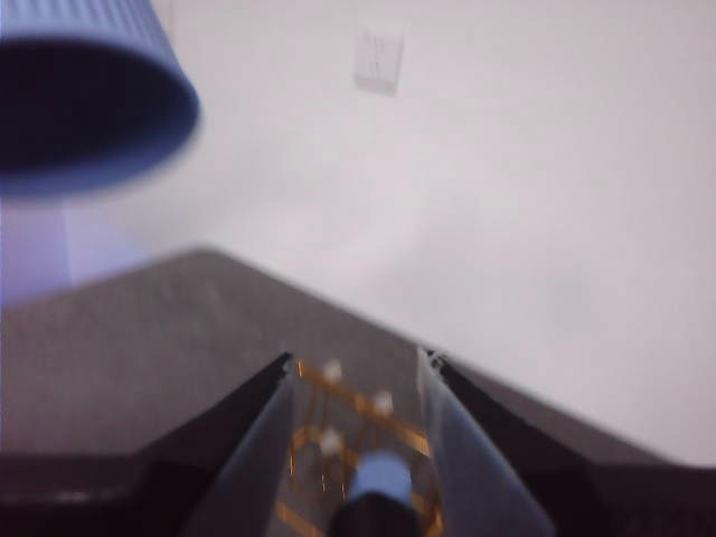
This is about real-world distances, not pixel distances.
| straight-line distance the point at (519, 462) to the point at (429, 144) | 79.1 cm |
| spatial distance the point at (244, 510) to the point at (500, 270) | 79.9 cm |
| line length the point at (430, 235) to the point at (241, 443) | 82.4 cm |
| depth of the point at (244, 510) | 8.8 cm |
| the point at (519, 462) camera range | 8.1 cm |
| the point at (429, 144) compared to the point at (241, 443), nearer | The point at (241, 443) |
